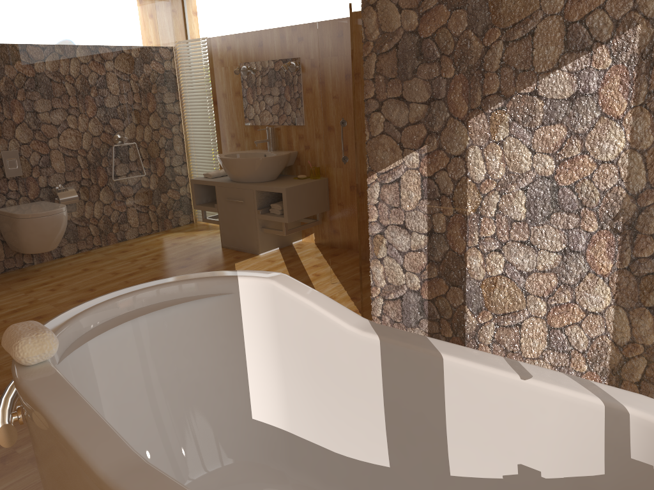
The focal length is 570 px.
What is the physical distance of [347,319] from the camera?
1.70 meters

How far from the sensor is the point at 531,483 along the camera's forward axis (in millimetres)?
1371

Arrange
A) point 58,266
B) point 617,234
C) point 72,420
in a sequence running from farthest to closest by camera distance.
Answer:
point 58,266 → point 617,234 → point 72,420

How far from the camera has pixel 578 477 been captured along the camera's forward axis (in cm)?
129

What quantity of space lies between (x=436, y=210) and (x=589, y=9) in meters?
0.98

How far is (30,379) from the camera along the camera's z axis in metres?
1.27

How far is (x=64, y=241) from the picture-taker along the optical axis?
188 inches

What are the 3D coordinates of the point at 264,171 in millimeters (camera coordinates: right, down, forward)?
(-495, -575, 4456)

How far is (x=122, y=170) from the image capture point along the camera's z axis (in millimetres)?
5091

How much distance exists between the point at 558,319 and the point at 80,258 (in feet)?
12.7

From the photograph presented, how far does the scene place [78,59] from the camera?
15.3 ft

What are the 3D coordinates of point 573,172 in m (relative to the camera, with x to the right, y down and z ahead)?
(0.93, -0.27, 2.14)

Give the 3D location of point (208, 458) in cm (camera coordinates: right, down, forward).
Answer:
(-39, 71, 187)

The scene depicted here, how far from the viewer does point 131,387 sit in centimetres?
177

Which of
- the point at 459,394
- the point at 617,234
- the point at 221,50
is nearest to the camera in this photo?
the point at 459,394

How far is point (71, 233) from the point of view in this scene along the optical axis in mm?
4807

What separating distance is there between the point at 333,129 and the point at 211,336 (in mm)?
1920

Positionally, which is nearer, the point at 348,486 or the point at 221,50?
the point at 348,486

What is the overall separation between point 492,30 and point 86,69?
370 cm

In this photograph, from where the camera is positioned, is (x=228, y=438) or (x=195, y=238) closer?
(x=228, y=438)

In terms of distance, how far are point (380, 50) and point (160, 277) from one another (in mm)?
2436

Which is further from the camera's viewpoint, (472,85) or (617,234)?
(472,85)

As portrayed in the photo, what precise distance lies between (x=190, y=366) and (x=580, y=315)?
59.7 inches
